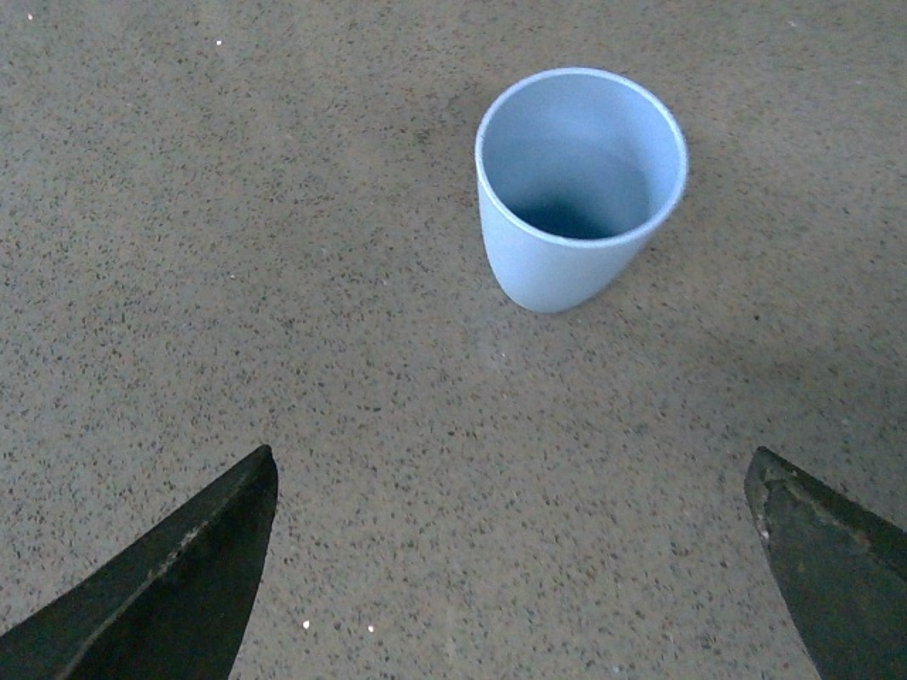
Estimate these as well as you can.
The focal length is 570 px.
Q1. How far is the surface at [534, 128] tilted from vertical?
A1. 7°

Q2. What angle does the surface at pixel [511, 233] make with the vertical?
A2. 5°

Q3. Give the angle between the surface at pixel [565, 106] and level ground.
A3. 84°

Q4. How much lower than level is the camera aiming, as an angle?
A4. 70°

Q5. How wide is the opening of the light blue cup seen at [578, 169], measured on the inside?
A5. 7.5cm

